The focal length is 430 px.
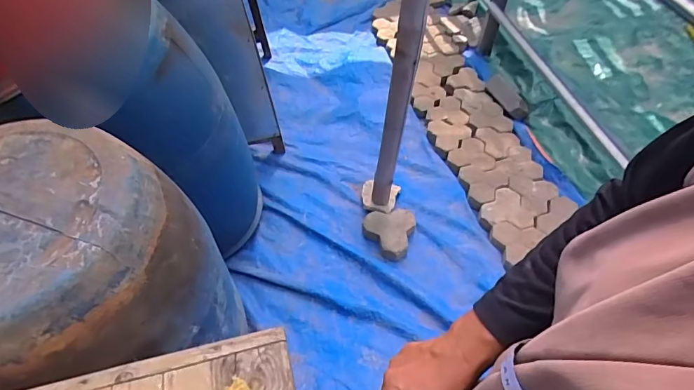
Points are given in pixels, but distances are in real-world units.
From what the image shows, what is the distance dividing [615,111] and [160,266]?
1.94 metres

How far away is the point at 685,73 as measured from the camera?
6.633 feet

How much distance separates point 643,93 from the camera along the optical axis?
1.97m

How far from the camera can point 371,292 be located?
4.533 ft

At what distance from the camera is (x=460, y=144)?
69.31 inches

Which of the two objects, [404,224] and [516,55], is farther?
[516,55]

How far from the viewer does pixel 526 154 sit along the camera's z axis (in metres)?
1.73

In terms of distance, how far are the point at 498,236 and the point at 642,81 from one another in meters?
1.24

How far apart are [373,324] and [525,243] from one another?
596 mm

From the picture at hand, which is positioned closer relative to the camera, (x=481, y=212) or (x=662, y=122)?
(x=481, y=212)

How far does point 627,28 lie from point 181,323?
2.54 m

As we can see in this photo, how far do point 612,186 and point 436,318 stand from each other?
1033mm

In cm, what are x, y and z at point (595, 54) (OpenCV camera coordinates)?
(122.0, -69.0, 211.8)

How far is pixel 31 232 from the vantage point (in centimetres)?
57.2

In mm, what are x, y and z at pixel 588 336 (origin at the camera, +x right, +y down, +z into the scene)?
(125, 73, 224)

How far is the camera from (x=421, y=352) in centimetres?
42.0

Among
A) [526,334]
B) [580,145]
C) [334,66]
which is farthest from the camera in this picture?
[334,66]

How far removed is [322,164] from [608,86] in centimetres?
137.7

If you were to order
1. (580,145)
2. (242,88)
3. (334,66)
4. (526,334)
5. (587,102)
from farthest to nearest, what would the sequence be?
1. (334,66)
2. (587,102)
3. (580,145)
4. (242,88)
5. (526,334)

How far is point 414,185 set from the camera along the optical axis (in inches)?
65.15

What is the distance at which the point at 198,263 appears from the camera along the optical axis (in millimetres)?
728

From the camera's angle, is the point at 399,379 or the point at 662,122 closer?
the point at 399,379

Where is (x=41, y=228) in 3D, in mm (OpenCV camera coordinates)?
(-408, 44, 575)
